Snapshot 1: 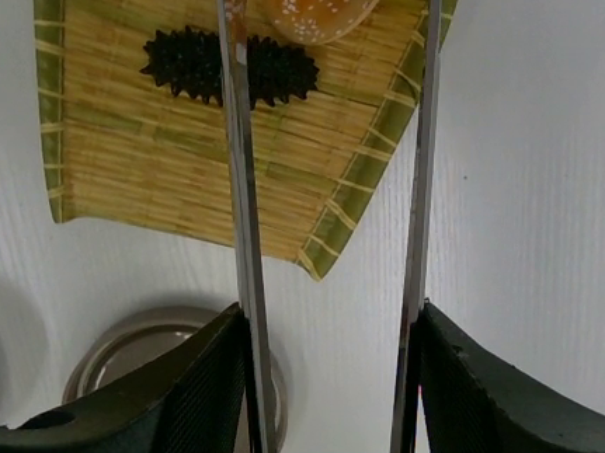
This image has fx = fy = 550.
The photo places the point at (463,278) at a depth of 12 in.
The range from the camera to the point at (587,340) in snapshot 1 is 12 in.
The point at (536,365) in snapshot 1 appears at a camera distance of 12 in.
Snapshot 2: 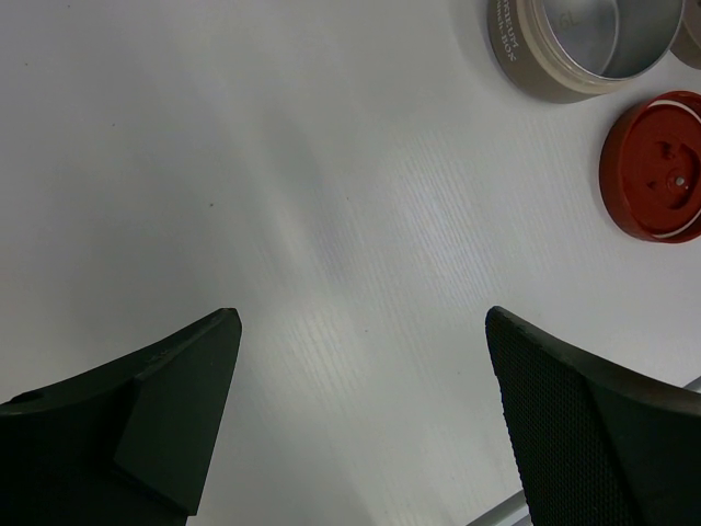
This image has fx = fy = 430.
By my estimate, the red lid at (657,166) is 13 in from the camera.
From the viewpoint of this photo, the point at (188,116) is 10 in away.
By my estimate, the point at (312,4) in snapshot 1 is 8 in from the camera.
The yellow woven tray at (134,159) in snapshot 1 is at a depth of 10 in.
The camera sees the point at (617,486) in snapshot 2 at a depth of 3 in.
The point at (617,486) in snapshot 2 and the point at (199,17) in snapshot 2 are 11 in apart.
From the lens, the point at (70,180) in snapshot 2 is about 10 in away.
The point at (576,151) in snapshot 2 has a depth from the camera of 13 in.
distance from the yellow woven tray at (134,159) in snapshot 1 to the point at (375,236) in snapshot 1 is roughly 5 in
